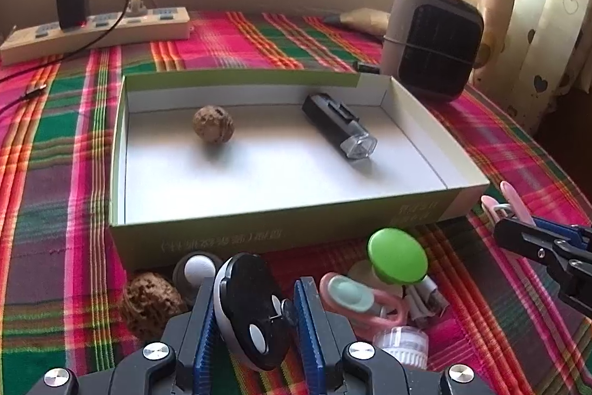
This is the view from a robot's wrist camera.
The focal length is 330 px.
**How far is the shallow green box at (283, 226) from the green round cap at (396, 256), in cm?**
Around 5.6 centimeters, point to point.

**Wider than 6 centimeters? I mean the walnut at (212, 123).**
no

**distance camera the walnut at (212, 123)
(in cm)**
It's roughly 21.0 centimeters from the lens.

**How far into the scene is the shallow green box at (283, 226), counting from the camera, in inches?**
Looks like 6.2 inches.

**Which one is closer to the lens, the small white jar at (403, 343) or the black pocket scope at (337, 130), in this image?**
The small white jar is the nearer one.

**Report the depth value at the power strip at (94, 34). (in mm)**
328 millimeters from the camera.

